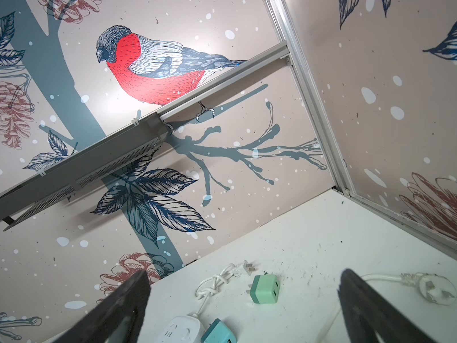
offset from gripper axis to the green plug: 41mm right / 250mm down.
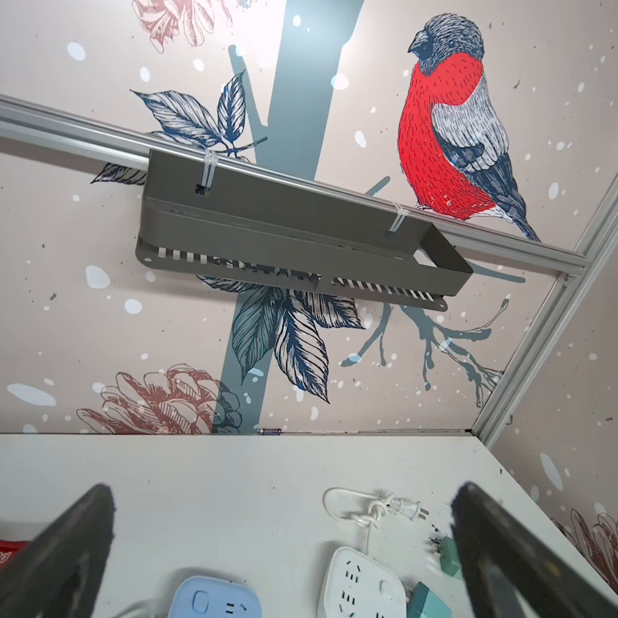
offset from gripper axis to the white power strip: 100mm right / 395mm down.
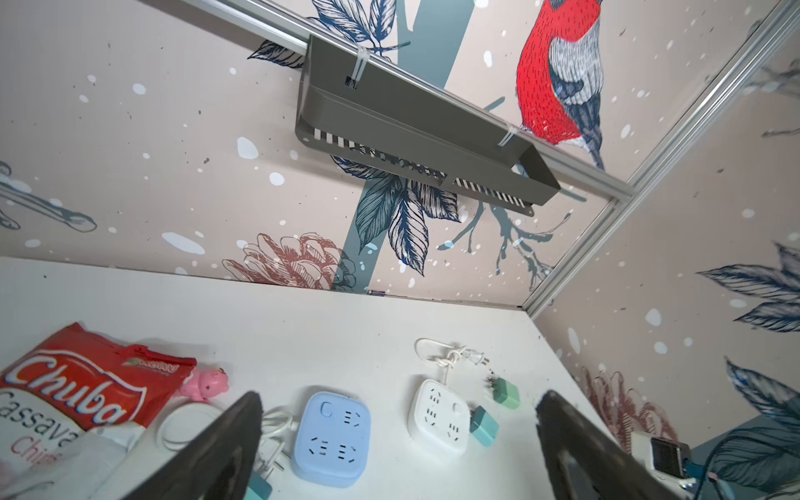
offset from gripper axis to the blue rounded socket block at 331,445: 85mm left / 301mm down.
